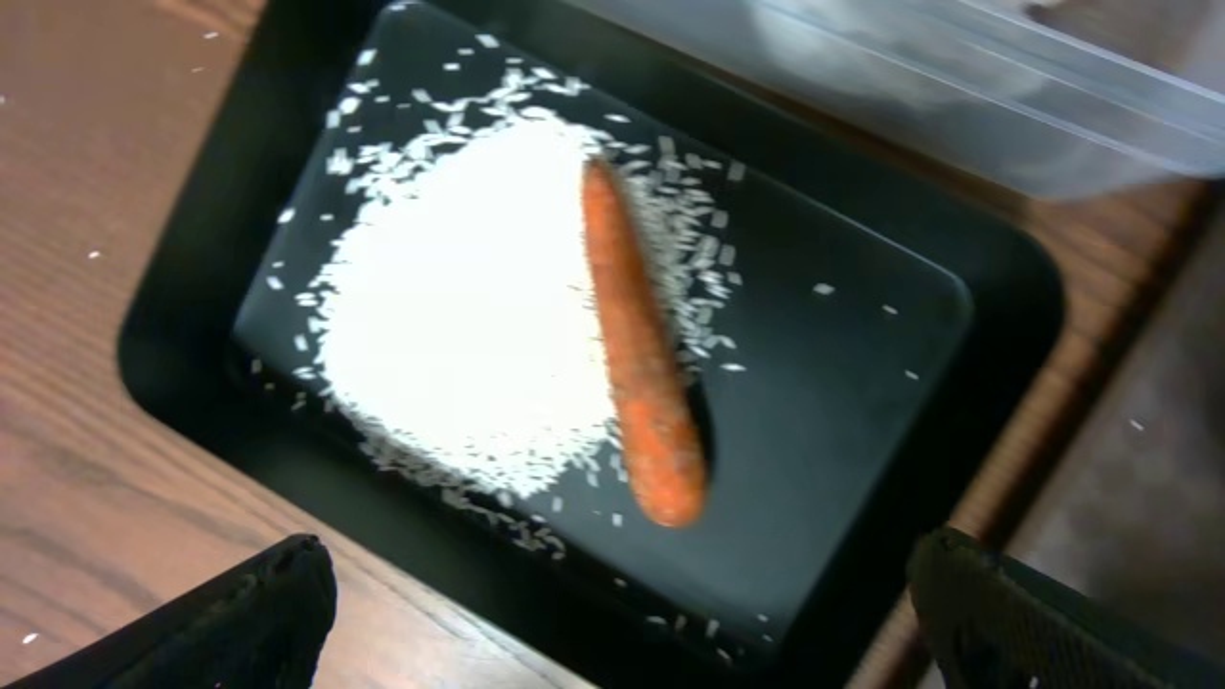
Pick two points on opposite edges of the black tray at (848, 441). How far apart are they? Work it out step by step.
Actual size ≈ 26.9 cm
Opposite edges: (204, 151), (934, 521)
Apparent size = √((934 − 204)² + (521 − 151)²) = 818 px
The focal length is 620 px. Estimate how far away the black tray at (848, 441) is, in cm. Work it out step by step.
Distance = focal length × actual size ÷ apparent size = 620 × 26.9 ÷ 818 = 20.4 cm
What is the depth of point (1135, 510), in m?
0.213
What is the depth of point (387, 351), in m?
0.242
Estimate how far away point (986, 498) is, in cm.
22.1
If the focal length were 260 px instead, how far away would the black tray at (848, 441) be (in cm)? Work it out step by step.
Distance = focal length × actual size ÷ apparent size = 260 × 26.9 ÷ 818 = 8.6 cm
